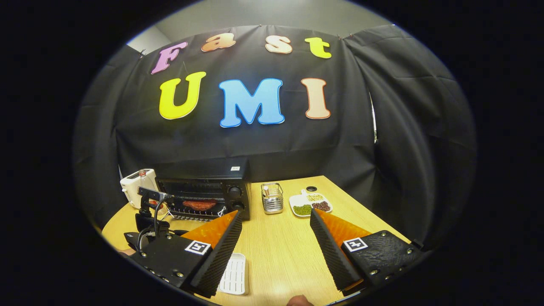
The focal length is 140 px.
- far object the surface at (268, 135) vs the meat seen at (199, 205): the surface at (268, 135)
- proximity winner the surface at (250, 76) vs the surface at (179, 220): the surface at (179, 220)
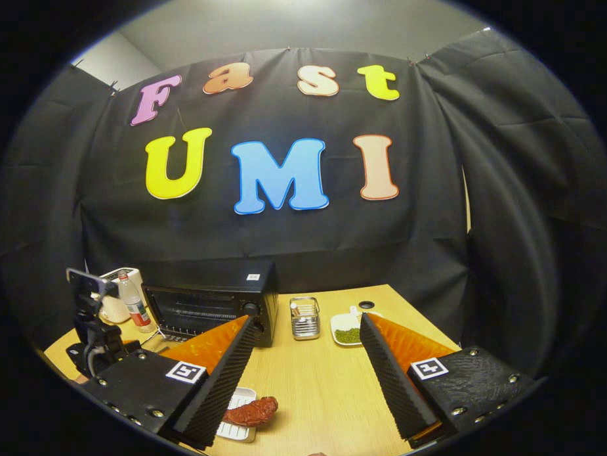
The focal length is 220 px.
- proximity winner the surface at (444, 284) vs the surface at (422, 368): the surface at (422, 368)
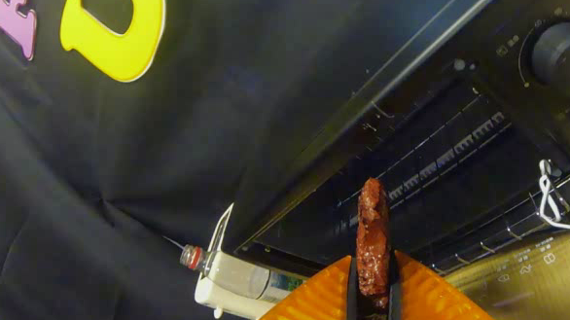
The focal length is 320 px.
- proximity winner the surface at (178, 206) vs the surface at (368, 131): the surface at (368, 131)
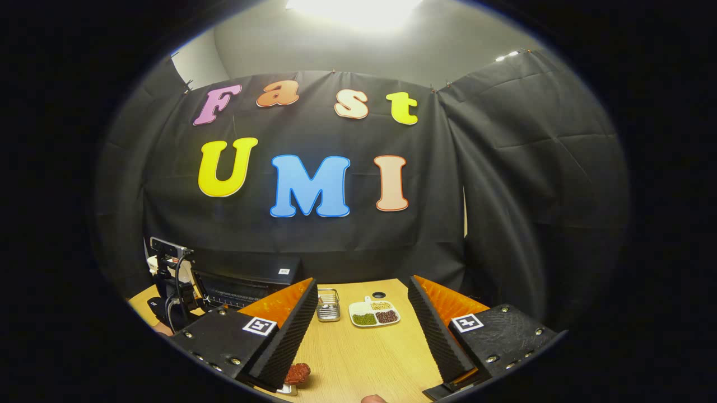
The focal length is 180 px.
- proximity winner the surface at (384, 101) vs the surface at (272, 204): the surface at (272, 204)
